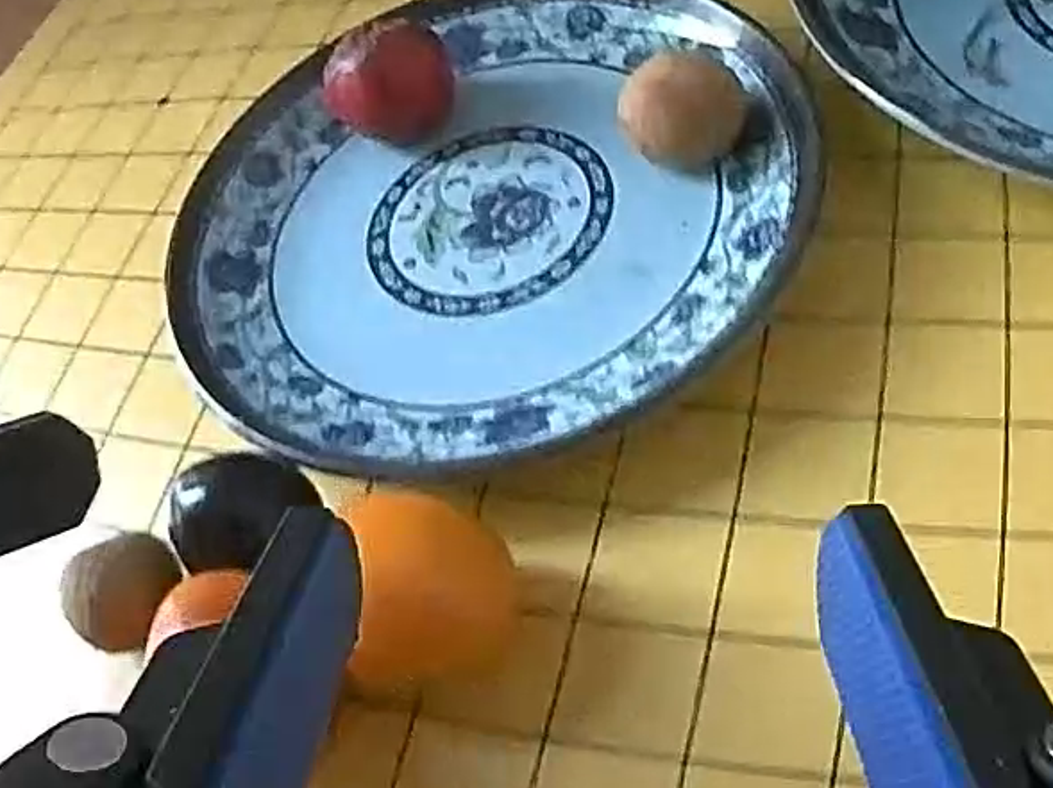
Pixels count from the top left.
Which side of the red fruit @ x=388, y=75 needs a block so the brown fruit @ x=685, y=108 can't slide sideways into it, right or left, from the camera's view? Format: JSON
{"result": "right"}
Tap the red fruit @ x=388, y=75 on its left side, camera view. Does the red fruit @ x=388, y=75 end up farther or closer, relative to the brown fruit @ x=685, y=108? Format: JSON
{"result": "closer"}
